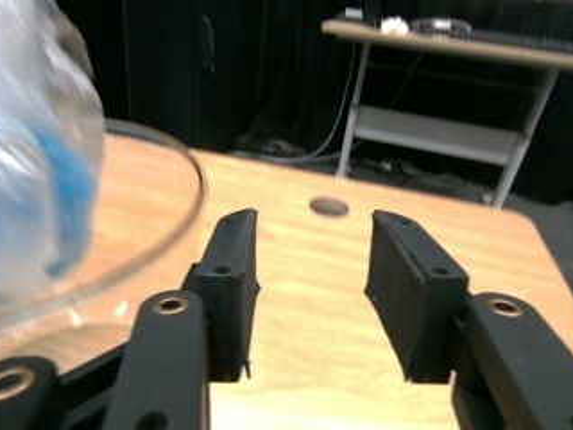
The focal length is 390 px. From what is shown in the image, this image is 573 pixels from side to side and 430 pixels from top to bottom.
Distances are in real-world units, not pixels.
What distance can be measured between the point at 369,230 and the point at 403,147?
1.795 m

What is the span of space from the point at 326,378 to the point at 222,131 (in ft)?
5.822

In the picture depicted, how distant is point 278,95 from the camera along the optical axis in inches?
86.19

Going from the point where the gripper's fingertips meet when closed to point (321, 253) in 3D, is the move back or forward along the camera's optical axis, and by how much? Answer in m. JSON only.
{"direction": "forward", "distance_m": 0.282}

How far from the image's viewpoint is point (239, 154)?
213.0 centimetres

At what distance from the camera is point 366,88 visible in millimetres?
1904

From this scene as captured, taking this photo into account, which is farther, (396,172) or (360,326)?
(396,172)

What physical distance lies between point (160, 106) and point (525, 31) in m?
1.549

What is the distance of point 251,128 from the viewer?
2.293 metres

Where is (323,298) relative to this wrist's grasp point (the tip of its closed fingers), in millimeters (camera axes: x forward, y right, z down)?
(227, 25, 66)

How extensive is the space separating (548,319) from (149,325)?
15.22 inches

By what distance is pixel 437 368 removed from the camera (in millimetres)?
77

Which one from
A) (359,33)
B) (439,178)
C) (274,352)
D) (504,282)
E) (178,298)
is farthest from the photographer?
(439,178)

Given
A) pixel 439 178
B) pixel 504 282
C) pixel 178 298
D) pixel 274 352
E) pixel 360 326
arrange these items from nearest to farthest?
1. pixel 178 298
2. pixel 274 352
3. pixel 360 326
4. pixel 504 282
5. pixel 439 178

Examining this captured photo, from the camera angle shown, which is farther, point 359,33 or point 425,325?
point 359,33

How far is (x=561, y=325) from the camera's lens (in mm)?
340

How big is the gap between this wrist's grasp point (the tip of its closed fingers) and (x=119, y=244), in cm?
31.5

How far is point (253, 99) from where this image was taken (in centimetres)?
221.0

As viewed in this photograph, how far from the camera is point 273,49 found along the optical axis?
2073 millimetres

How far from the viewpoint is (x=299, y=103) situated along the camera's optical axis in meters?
2.151

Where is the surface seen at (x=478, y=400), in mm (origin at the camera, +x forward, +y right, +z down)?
(67, 33, 32)

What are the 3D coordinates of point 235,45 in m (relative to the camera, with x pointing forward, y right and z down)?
(1.842, -0.244, -0.806)

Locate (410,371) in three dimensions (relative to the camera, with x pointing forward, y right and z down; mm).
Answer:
(78, 25, 31)

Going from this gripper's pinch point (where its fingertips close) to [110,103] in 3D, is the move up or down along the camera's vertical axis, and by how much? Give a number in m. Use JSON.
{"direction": "up", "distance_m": 0.437}

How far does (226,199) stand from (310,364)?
242mm

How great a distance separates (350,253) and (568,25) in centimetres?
178.3
